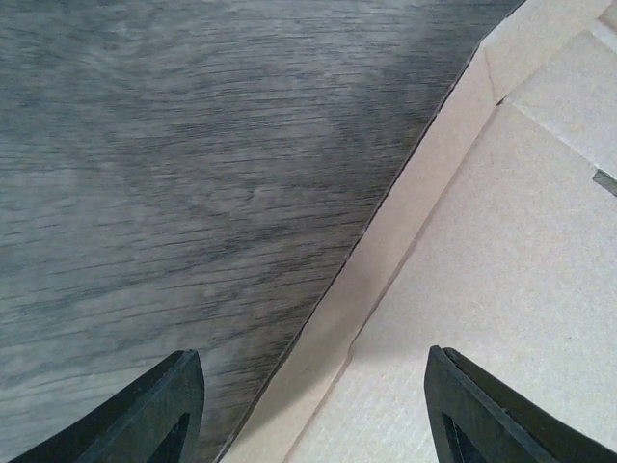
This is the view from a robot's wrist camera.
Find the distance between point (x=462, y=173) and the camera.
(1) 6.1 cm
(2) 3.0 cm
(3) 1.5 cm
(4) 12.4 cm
(4)
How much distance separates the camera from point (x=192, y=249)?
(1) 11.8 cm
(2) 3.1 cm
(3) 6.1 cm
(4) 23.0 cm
(1)
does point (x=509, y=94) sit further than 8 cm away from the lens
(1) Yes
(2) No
(1)
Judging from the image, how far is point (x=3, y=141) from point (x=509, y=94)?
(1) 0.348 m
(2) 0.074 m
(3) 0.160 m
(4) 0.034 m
(3)
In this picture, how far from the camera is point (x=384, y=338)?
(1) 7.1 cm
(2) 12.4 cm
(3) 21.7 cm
(2)
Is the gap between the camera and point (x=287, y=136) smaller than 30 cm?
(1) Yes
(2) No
(1)
